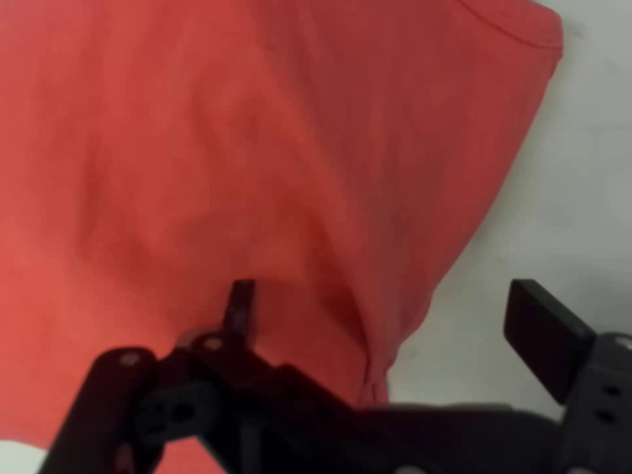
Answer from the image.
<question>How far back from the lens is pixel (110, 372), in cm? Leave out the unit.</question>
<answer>10.1</answer>
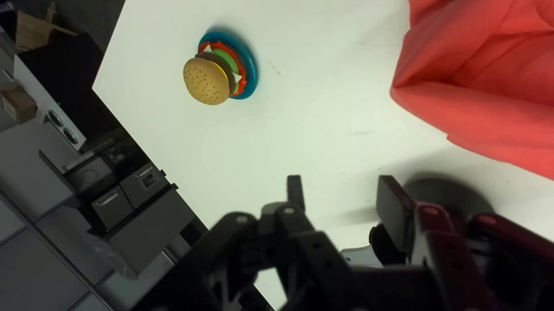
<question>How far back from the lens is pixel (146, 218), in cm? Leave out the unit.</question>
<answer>227.3</answer>
